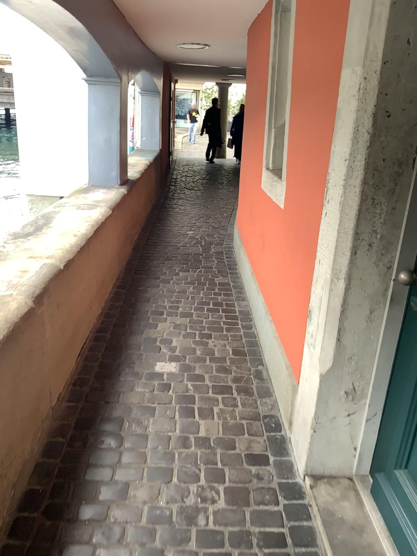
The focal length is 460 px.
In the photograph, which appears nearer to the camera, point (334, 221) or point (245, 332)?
point (334, 221)

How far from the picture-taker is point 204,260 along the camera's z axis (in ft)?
13.8

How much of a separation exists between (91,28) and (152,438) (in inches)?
90.9

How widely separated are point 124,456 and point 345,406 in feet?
2.89

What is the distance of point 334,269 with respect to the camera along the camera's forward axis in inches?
60.0

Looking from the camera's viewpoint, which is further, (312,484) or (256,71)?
(256,71)

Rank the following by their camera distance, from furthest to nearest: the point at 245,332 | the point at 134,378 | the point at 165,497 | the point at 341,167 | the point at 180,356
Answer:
1. the point at 245,332
2. the point at 180,356
3. the point at 134,378
4. the point at 165,497
5. the point at 341,167

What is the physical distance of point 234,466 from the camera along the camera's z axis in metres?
1.81

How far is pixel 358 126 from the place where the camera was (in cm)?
138

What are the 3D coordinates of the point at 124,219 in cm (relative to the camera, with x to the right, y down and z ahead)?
(-69, -43, 380)

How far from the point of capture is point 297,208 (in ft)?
6.87

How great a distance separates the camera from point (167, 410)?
2121 mm

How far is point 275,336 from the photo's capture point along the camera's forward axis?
2.31 m

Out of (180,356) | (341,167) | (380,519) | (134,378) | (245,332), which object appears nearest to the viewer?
(341,167)

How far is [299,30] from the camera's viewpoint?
1.90 m

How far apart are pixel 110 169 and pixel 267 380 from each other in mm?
2512

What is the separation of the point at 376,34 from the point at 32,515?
6.06 ft

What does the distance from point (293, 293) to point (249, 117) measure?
2.25m

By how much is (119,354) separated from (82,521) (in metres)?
1.10

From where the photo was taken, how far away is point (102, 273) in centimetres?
295

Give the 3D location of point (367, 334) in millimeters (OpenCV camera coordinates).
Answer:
(539, 211, 1564)

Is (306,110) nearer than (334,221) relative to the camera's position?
No

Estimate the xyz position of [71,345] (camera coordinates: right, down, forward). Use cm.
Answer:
(-65, 35, 222)
